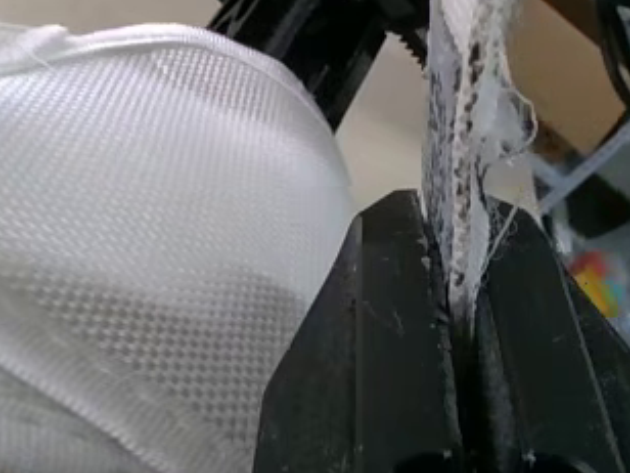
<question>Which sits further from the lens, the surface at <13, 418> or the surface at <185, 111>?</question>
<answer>the surface at <185, 111></answer>
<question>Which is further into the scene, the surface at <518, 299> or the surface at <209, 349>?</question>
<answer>the surface at <209, 349></answer>
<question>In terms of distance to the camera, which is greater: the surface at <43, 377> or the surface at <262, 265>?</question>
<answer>the surface at <262, 265></answer>
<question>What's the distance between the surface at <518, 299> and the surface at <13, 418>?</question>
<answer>~4.6 centimeters</answer>
